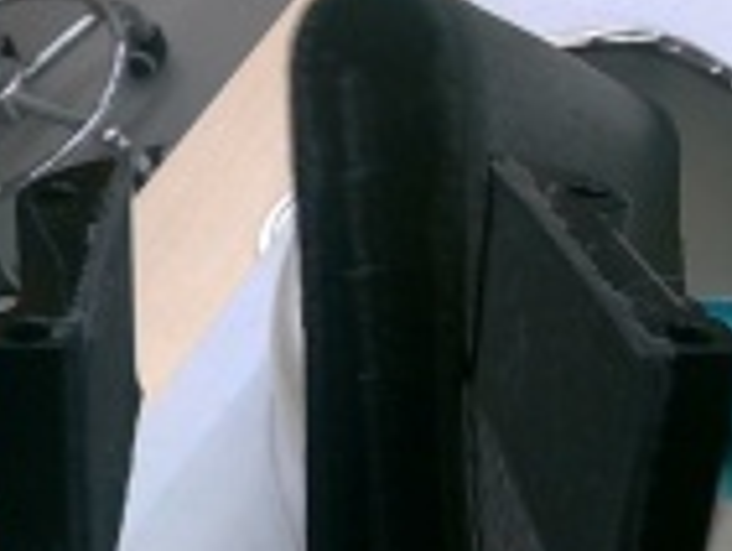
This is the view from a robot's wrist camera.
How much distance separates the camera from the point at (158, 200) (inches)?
16.8

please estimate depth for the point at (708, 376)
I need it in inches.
3.1

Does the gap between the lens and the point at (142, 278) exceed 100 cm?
nope

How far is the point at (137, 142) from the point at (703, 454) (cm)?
124.8

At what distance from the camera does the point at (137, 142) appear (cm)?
128.3

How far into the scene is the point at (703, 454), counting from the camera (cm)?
8.0

